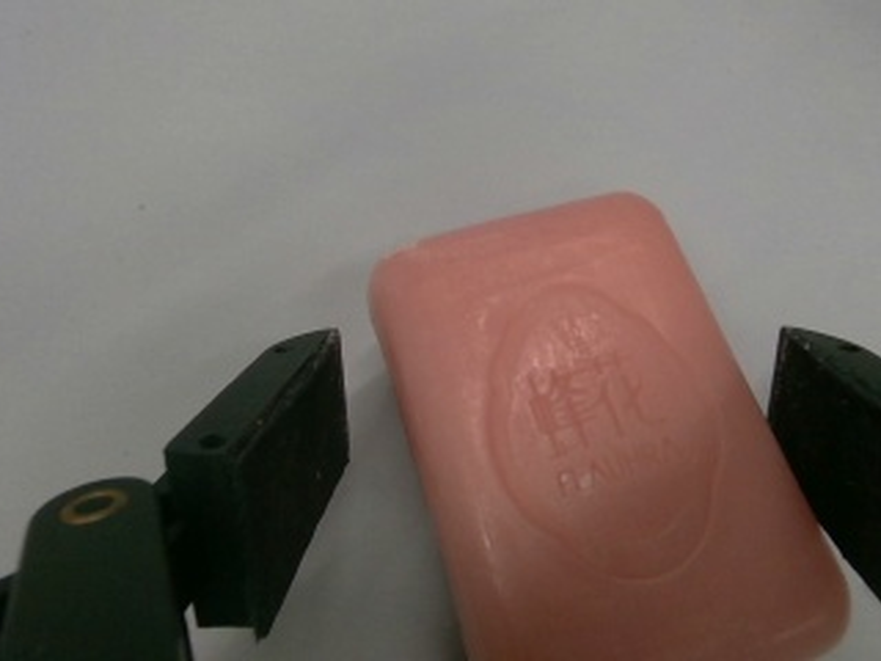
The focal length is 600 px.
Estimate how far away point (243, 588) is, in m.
0.064
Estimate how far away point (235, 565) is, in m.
0.064
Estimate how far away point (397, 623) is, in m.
0.099
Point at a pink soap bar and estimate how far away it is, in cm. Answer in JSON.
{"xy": [634, 549], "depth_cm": 7.8}
